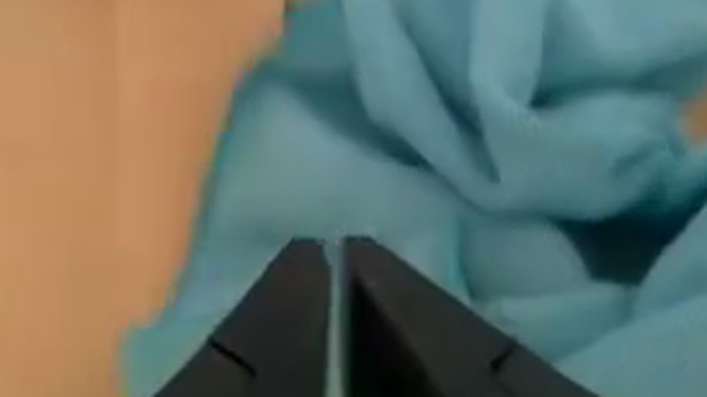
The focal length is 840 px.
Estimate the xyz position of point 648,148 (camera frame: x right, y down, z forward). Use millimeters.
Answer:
(82, -15, 246)

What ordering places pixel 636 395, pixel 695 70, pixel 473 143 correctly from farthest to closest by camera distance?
pixel 695 70
pixel 473 143
pixel 636 395

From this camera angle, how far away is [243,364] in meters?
0.07

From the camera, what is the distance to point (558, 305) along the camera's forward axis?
0.24 m

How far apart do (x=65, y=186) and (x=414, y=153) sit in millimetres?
140

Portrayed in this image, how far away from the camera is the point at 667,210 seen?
252 millimetres

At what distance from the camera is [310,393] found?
67 millimetres

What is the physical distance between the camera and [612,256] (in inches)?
10.24

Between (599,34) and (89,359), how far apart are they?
0.21 meters

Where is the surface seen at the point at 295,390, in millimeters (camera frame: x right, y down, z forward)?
(-5, 15, 67)

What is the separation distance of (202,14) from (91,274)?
0.401 feet

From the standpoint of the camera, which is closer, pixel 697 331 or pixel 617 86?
pixel 697 331

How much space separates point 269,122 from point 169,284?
0.238ft

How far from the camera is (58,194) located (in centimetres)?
32.2

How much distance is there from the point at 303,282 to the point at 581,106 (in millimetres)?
202

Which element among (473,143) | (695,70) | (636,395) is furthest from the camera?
(695,70)

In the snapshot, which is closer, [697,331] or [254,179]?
[697,331]

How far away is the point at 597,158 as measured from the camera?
0.804 feet

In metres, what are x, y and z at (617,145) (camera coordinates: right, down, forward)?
(0.073, -0.015, 0.244)

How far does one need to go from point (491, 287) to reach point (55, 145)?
0.18 metres

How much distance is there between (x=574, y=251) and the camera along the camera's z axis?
0.26 meters

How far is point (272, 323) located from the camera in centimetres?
7.9
